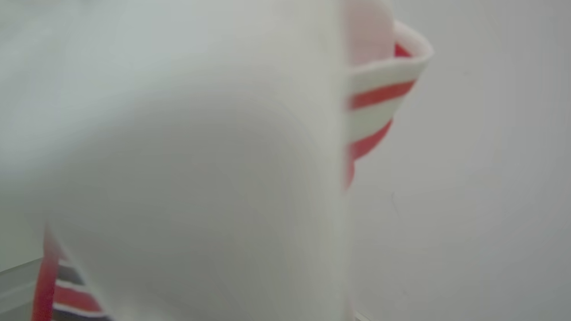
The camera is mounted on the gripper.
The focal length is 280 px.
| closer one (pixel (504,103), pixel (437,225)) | Pixel (504,103). |
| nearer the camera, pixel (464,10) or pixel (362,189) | Pixel (464,10). |
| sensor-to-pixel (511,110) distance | 38.8 cm. |
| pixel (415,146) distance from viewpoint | 49.8 cm. |
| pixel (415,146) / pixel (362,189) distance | 14.8 cm. |
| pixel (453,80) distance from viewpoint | 42.9 cm. |
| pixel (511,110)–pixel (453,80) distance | 8.8 cm. |
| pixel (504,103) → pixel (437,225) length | 22.8 cm. |
